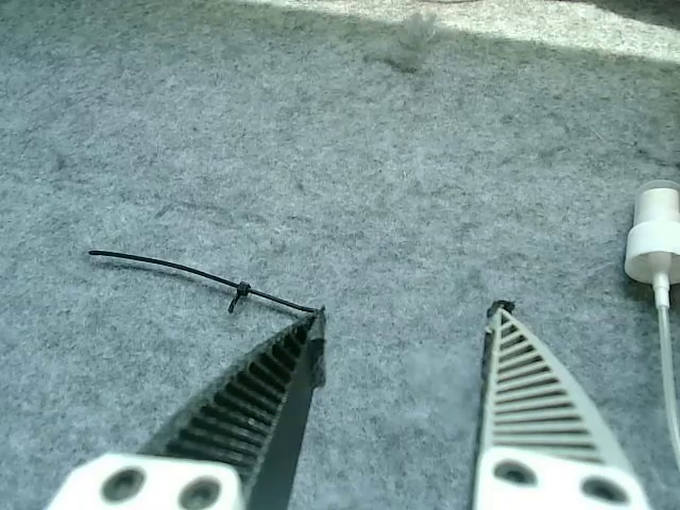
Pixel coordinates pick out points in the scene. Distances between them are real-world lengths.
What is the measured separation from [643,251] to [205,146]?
0.674 ft

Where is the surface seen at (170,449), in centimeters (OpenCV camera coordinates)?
(-2.9, 3.3, 8.2)

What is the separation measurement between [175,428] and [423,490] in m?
0.11

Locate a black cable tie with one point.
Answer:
[243,288]

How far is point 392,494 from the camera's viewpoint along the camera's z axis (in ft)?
0.55

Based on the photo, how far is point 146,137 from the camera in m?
0.26

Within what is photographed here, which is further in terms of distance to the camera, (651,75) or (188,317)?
(651,75)

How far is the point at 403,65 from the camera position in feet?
0.88

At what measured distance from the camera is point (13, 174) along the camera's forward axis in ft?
0.82

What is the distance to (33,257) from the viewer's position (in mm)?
224

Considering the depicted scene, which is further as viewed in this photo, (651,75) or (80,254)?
(651,75)

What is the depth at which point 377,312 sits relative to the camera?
19.8 centimetres

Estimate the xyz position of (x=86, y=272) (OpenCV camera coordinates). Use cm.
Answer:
(-11.5, 0.8, 21.8)

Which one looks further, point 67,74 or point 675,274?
point 67,74

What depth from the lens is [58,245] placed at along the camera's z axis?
227 mm

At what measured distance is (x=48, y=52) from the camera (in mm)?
298

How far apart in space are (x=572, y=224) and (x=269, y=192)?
0.14m

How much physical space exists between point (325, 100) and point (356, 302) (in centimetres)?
12.0
